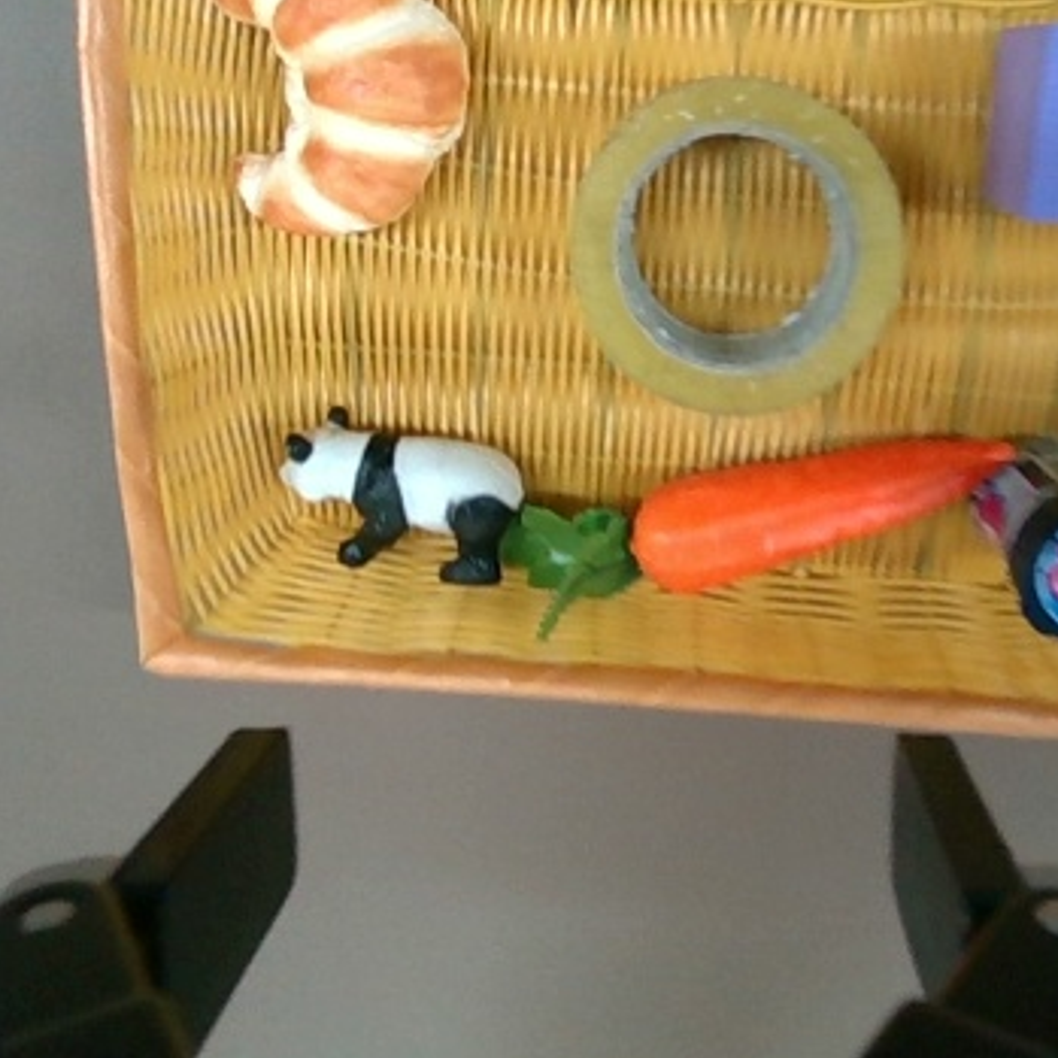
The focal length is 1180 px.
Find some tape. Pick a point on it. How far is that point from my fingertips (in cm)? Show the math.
Where the fingertips would meet: at (590, 814), depth ≈ 16.4 cm
Tape: at (765, 371), depth ≈ 39.5 cm
Ahead = object depth − fingertip depth = 39.5 − 16.4 = 23.1 cm
Right of the fingertips ≈ 4.4 cm
Down from the fingertips ≈ -6.2 cm
Distance = √(ahead² + right² + down²) = √(23.1² + 4.4² + (-6.2)²) = 24.3 cm
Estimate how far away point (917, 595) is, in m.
0.457
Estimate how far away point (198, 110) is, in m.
0.405
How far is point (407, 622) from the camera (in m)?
0.431
